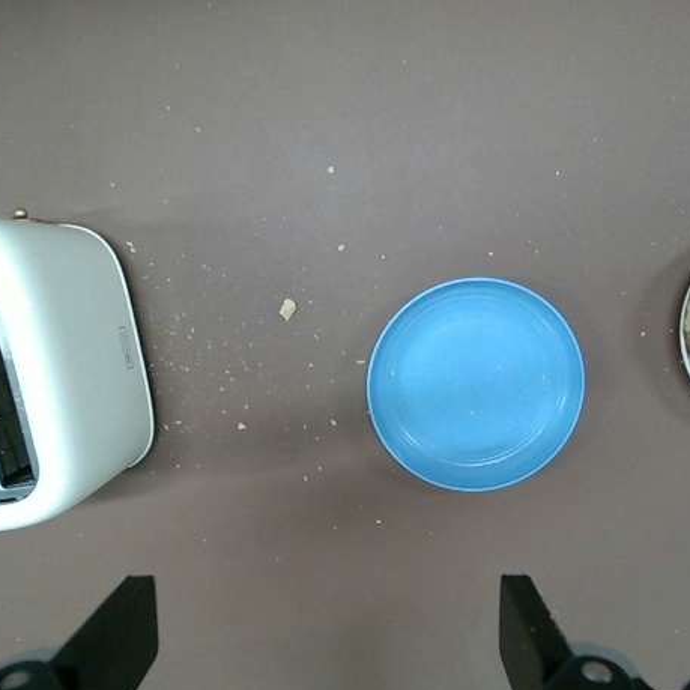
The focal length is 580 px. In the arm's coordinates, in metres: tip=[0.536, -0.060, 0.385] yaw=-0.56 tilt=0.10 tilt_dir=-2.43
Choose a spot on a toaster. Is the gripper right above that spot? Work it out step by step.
Toaster: at (47, 363)
Spot straight below the gripper: (368, 355)
Error right in the image ~ -0.216 m
Error up in the image ~ 0.024 m
Image right, in the arm's axes = (cos(yaw), sin(yaw)) = (cos(-0.56), sin(-0.56)) = (0.847, -0.531)
Image up, in the arm's axes = (-sin(yaw), cos(yaw)) = (0.531, 0.847)
Move = error right * image right + error up * image up = -0.216 * (0.847, -0.531) + 0.024 * (0.531, 0.847) = (-0.170, 0.135) m
New position = tip + move = (0.536, -0.060) + (-0.170, 0.135) = (0.366, 0.075) m
Distance to move = sqrt((-0.170)**2 + 0.135**2) = 0.217 m
Lined up (within 0.02 m)? 0.217 >= 0.02, so no
